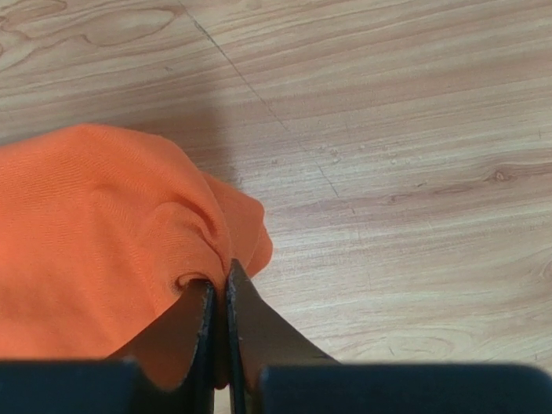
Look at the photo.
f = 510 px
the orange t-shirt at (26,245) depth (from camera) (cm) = 23.2
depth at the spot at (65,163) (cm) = 22.1
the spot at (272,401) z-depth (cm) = 3.3
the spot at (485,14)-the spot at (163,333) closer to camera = spot at (163,333)
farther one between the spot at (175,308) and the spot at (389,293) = spot at (389,293)
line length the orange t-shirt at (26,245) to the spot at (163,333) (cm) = 17.6
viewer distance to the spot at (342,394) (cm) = 3.3
